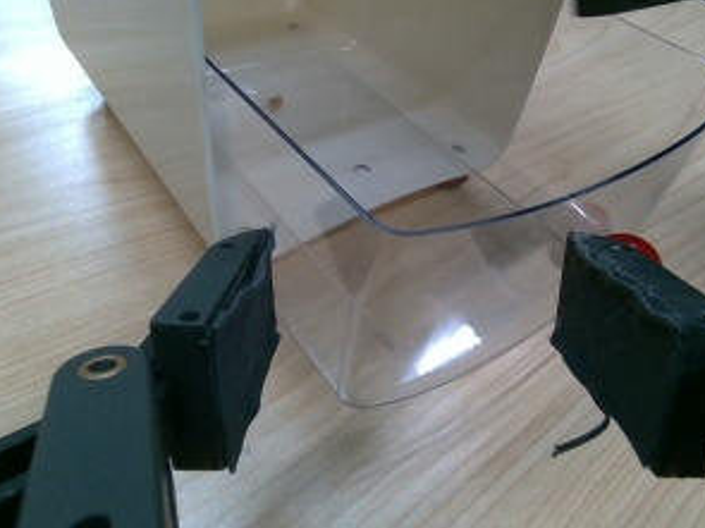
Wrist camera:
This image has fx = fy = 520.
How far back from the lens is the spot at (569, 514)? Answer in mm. That's 134 millimeters.
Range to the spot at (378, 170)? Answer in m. About 0.224 meters from the camera.
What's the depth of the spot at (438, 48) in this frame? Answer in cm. Around 25.4 centimeters.
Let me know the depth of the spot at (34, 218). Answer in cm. That's 18.4 centimeters.
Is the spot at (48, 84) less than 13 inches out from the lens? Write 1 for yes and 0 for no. 1
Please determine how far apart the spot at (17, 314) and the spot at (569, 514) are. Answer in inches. Roughly 6.6 inches in a straight line.
